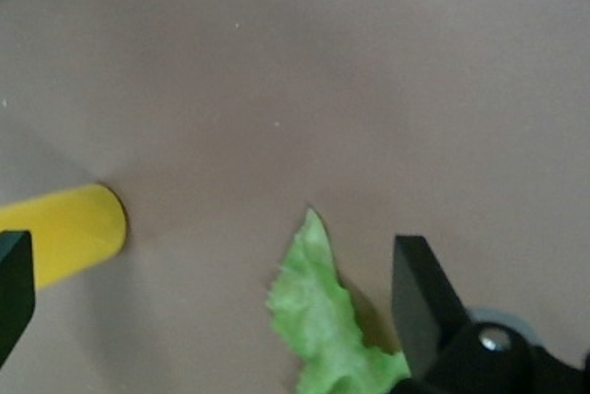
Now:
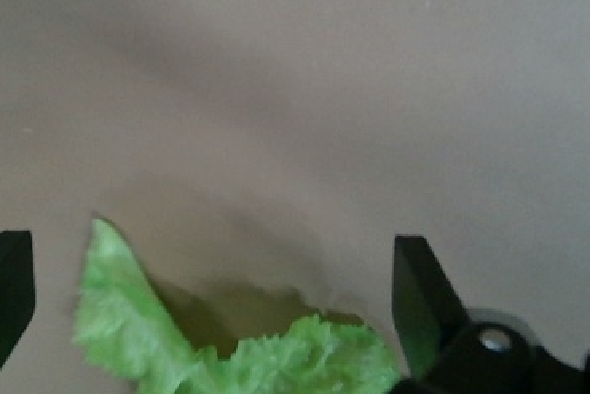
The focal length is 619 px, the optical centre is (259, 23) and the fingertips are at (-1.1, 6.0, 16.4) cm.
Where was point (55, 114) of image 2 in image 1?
[299, 115]
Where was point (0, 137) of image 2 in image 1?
[255, 124]
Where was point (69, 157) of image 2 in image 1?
[301, 152]
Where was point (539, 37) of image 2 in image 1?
out of view
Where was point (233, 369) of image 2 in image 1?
[392, 372]
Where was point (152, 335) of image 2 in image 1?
[329, 324]
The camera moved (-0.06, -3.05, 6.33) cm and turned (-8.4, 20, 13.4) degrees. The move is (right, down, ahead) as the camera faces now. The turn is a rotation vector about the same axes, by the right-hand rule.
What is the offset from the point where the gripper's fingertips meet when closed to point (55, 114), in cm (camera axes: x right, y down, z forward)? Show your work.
In image 1: (299, 115)
Lens distortion: small
Without the rotation = (299, 115) rotated by (8.4, -20, -13.4) degrees = (91, 39)
Shift in y = 39 - 114 = -75 px
Pixels from centre = 39 - 23 = 16 px
Depth = (focal length × move down - pixels from centre × move ahead) / shift = (619 × (-3.05) - 16 × 6.33) / (-75) = (-1887.95 - 101.28) / (-75) = -1989.23 / (-75) = 26.5 cm
Right of the camera = (x - centre x) × depth / focal length = (55 - 259) × 26.5 / 619 = -8.7 cm
Down from the camera = (y - centre y) × depth / focal length = (114 - 23) × 26.5 / 619 = 3.9 cm
From the fingertips = (right, down, depth) - fingertips = (-8.7, 3.9, 26.5) - (-1.1, 6.0, 16.4) = (-7.6, -2.1, 10.1) cm
Would the fingertips close on that exact spot? no
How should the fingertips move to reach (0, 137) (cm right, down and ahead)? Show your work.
In image 1: (255, 124)
Lens distortion: small
Without the rotation = (255, 124) rotated by (8.4, -20, -13.4) degrees = (47, 60)
Shift in y = 60 - 137 = -77 px
Pixels from centre = 60 - 23 = 37 px
Depth = (focal length × move down - pixels from centre × move ahead) / shift = (619 × (-3.05) - 37 × 6.33) / (-77) = (-1887.95 - 234.21) / (-77) = -2122.16 / (-77) = 27.6 cm
Right of the camera = (x - centre x) × depth / focal length = (0 - 259) × 27.6 / 619 = -11.5 cm
Down from the camera = (y - centre y) × depth / focal length = (137 - 23) × 27.6 / 619 = 5.1 cm
From the fingertips = (right, down, depth) - fingertips = (-11.5, 5.1, 27.6) - (-1.1, 6.0, 16.4) = (-10.4, -0.9, 11.2) cm
Would the fingertips close on that exact spot? no
